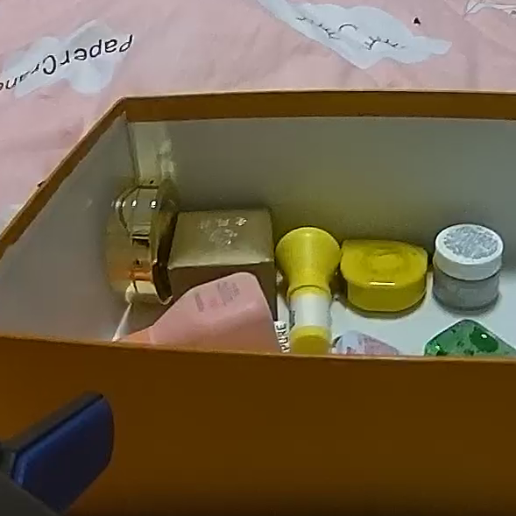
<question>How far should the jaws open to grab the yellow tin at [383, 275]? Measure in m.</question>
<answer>0.050</answer>
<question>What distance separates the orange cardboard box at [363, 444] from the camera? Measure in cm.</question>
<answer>20.2</answer>
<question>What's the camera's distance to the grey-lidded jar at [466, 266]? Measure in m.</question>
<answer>0.359</answer>
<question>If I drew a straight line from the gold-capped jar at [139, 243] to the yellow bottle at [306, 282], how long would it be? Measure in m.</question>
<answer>0.096</answer>
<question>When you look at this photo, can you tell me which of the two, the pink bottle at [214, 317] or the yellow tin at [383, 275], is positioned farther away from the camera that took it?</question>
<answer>yellow tin</answer>
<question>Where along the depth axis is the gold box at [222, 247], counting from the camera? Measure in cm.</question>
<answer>36.2</answer>
